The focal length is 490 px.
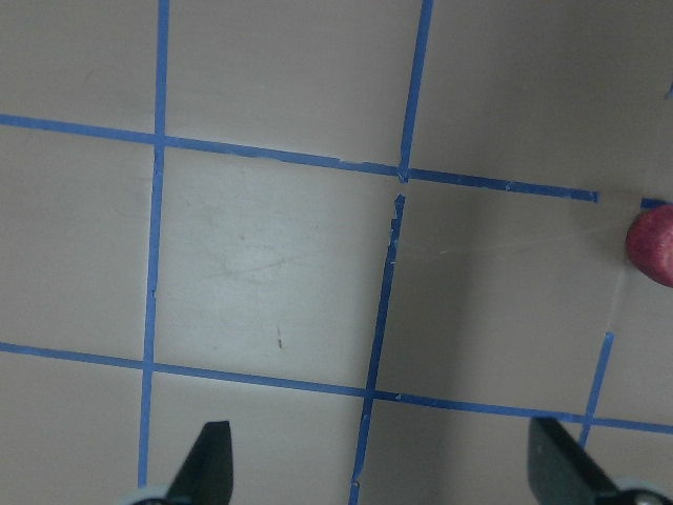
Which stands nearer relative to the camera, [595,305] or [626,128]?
[626,128]

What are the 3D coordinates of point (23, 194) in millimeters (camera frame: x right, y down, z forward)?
(-316, -61, 488)

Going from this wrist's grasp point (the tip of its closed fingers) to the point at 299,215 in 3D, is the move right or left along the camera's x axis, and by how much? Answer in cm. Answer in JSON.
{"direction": "left", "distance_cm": 5.3}

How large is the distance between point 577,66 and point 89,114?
1.527 feet

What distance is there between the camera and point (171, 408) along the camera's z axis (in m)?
0.537

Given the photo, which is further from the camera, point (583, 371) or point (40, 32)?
point (583, 371)

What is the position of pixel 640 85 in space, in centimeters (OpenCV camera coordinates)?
(28.4, -15.9, 45.7)

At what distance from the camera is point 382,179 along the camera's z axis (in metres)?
0.480

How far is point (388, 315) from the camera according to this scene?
510 millimetres

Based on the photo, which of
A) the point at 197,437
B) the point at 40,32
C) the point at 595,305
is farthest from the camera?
the point at 197,437

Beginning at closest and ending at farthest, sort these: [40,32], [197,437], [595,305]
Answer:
[40,32] → [595,305] → [197,437]

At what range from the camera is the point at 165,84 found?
463mm

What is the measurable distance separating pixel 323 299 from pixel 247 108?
0.667 ft

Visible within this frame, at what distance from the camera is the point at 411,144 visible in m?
0.472

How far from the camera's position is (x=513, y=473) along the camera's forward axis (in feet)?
1.799

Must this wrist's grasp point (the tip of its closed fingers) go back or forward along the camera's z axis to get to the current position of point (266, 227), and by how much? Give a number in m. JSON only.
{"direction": "forward", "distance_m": 0.332}

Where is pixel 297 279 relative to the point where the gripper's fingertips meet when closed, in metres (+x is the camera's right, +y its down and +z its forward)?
(-0.056, -0.032, 0.343)

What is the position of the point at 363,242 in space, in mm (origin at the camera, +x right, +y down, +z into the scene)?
(24, -12, 494)

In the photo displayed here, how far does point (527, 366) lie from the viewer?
1.706 feet

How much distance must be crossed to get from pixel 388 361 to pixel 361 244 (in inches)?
5.15

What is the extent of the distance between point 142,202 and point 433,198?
29.1cm

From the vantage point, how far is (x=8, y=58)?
18.09 inches

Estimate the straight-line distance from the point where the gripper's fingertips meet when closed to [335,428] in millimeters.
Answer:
403

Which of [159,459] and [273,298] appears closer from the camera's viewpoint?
[273,298]

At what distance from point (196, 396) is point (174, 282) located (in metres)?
0.130

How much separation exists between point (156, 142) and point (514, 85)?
34.7 centimetres

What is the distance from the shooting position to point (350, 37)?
452mm
